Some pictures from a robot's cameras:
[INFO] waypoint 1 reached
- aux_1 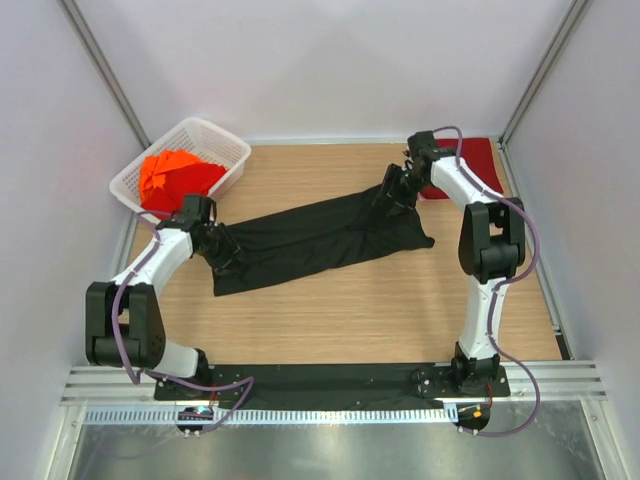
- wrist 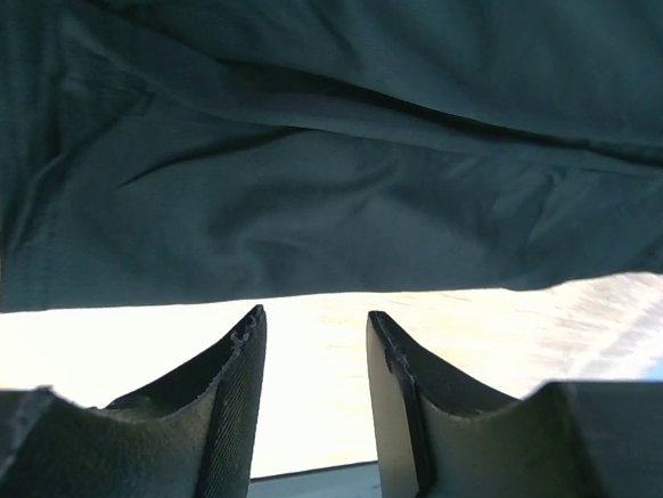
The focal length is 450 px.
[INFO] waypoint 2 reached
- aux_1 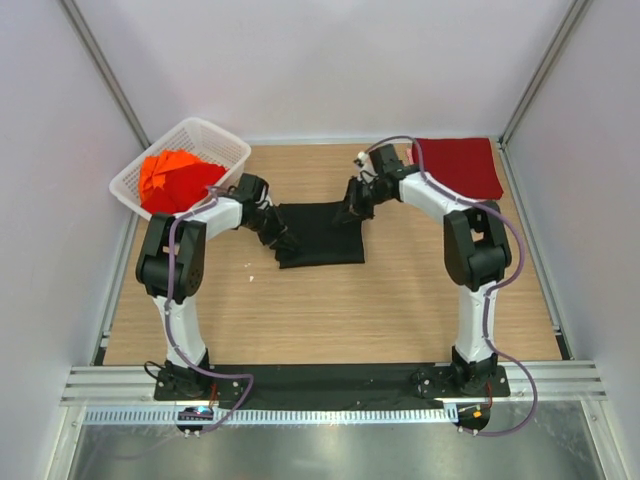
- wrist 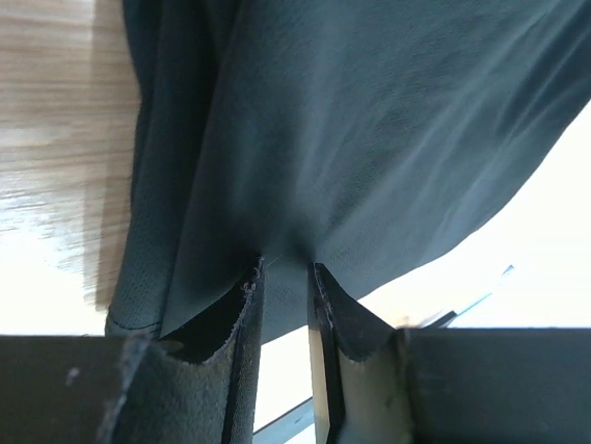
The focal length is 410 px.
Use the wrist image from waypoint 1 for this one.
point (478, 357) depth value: 37.9 centimeters
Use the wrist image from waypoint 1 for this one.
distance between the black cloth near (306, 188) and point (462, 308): 18.1 centimeters
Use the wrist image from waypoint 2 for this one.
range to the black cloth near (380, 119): 14.3 centimeters
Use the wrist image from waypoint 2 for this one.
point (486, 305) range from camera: 83.6 centimeters
